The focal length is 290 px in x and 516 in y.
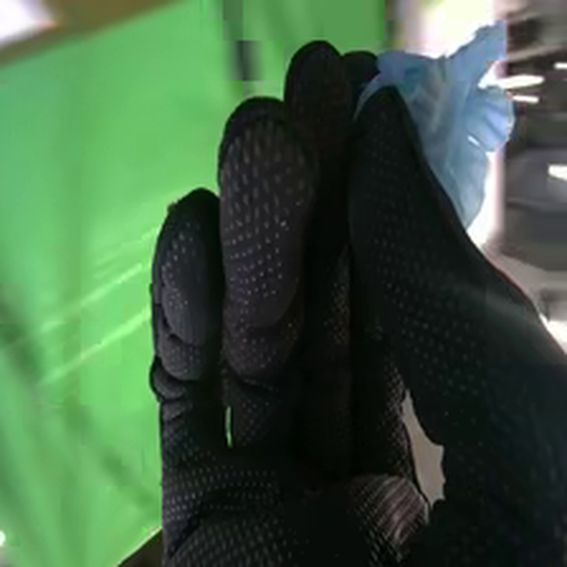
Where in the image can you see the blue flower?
(459, 115)

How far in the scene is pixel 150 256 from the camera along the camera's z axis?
43.66 inches

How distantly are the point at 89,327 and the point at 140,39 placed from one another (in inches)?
24.46

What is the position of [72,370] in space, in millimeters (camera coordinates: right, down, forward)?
(-787, 184, 1041)

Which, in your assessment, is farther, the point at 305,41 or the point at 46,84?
the point at 305,41

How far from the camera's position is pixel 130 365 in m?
1.127

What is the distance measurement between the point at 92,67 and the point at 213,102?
0.412 m

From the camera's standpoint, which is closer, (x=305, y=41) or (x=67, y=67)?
(x=67, y=67)

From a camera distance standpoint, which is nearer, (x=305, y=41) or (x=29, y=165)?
(x=29, y=165)

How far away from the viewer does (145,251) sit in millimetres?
1099

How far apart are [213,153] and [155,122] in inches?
8.72

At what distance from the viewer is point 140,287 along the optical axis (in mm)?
1108

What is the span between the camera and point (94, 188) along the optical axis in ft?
3.303

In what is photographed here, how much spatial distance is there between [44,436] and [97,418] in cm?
16.3

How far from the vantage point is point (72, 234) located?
99.5 centimetres

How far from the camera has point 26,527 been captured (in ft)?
3.448

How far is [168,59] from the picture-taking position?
1.060m

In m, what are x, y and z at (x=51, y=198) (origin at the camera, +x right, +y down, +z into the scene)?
(-0.795, -0.158, 0.960)
